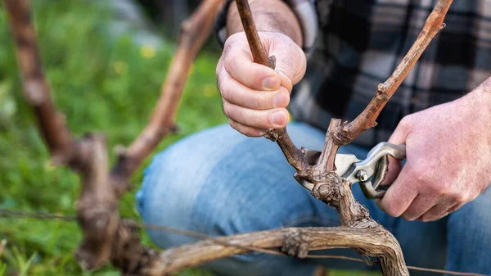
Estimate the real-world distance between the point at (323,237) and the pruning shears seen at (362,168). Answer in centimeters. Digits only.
10.9

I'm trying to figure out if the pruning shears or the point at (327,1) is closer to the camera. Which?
pruning shears

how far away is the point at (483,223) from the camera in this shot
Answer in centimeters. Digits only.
88.1

